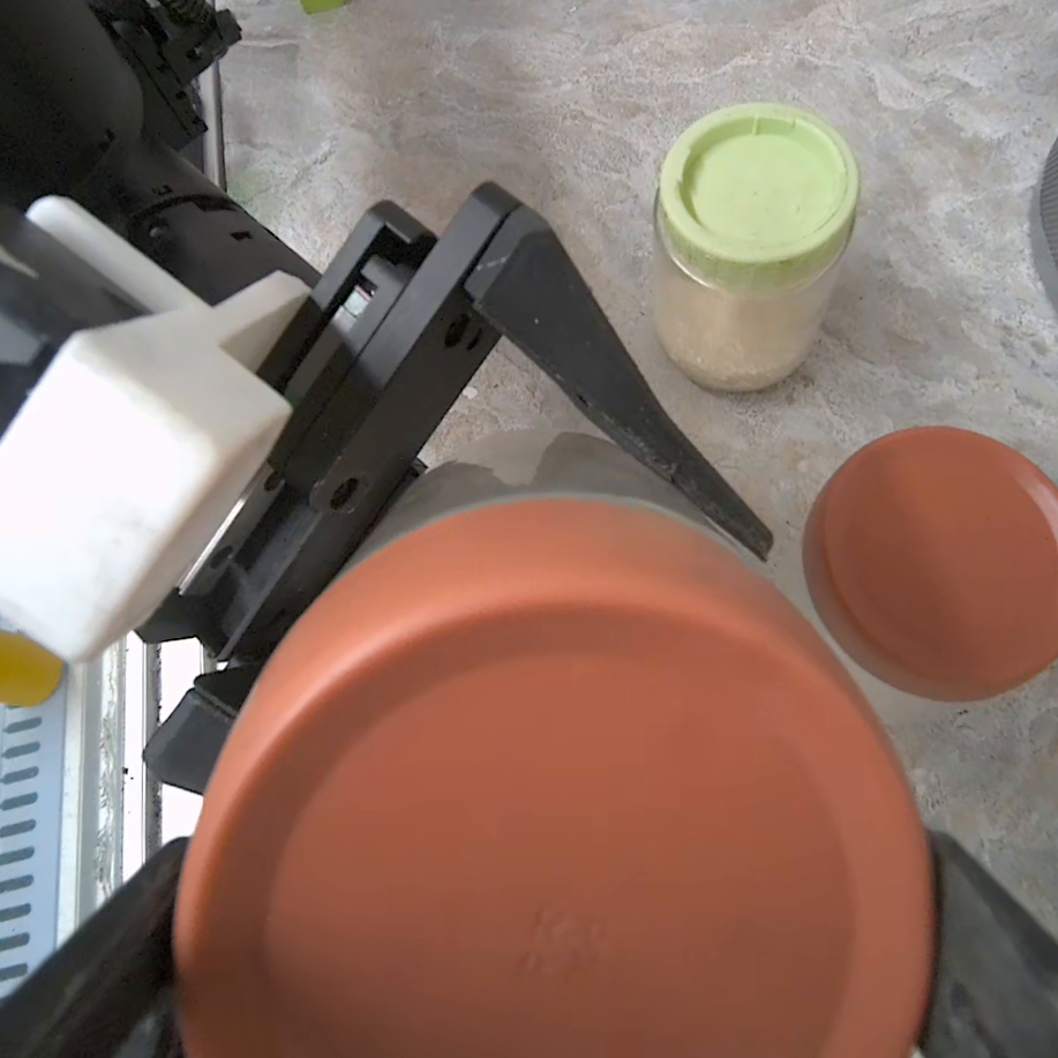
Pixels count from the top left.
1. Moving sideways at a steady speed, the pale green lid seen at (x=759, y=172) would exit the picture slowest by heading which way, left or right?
left
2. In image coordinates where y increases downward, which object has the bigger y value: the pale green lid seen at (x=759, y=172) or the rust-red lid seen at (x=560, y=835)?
the rust-red lid
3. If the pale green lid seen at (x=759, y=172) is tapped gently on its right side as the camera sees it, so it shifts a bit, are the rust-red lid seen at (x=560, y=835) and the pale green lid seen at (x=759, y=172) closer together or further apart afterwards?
closer together
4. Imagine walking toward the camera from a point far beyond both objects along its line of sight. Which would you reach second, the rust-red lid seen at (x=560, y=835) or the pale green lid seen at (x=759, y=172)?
the rust-red lid
